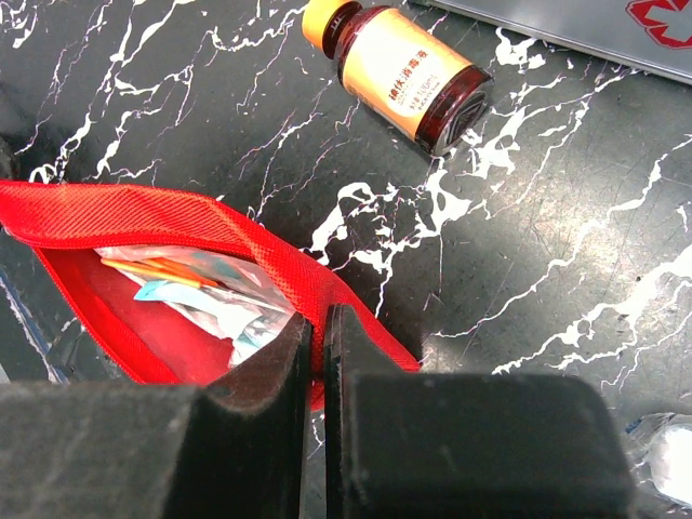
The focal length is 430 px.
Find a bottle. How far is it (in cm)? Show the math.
Pixel: (426, 89)
Edges: (363, 100), (418, 27)
Span in the image = sqrt((418 - 363)**2 + (100 - 27)**2) = 91 px
Real span ~ 4.0 cm
Depth = focal length * real span / span in the image = 430 * 4.0 / 91 = 18.9 cm
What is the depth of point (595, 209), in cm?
20.2
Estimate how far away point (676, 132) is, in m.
0.190
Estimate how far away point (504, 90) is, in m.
0.215
